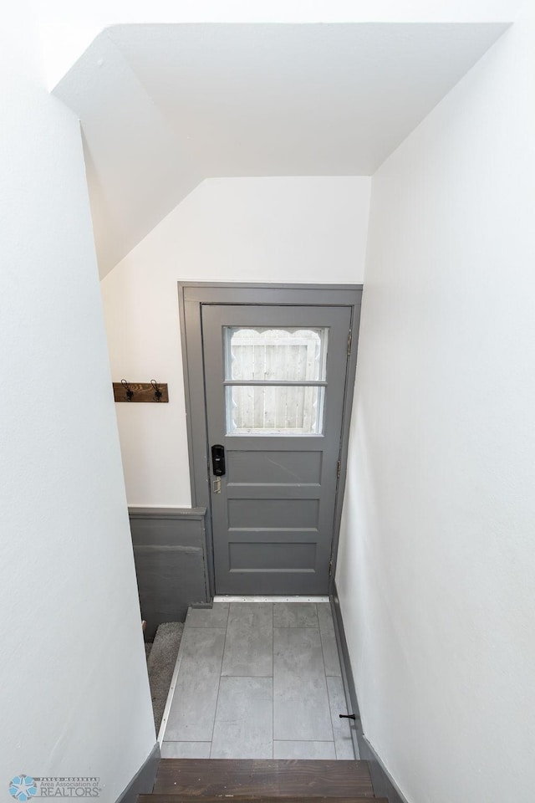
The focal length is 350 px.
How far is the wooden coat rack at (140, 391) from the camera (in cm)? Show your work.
Edge pixels: (113, 391), (168, 392)
True size: about 30.2 cm
Size in pixels = sqrt((168 - 113)^2 + (392 - 391)^2) = 55 px
Depth = focal length * true size / size in pixels = 350 * 30.2 / 55 = 192.2 cm
